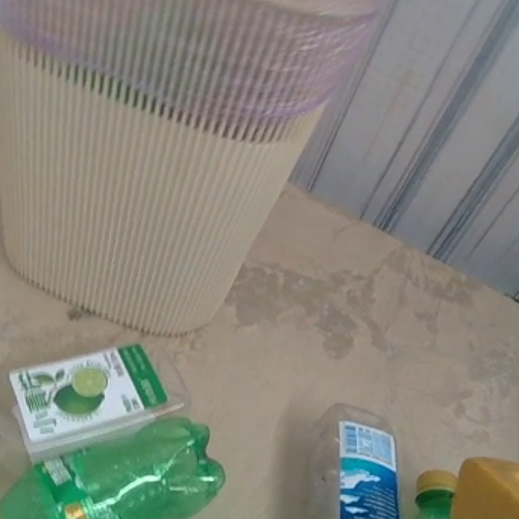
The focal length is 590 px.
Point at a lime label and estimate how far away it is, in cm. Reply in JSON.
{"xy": [96, 389], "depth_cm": 38.9}
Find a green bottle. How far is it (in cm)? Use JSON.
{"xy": [87, 503], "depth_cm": 32.0}
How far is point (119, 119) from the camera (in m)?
0.340
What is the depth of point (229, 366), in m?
0.484
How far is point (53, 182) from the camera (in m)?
0.391
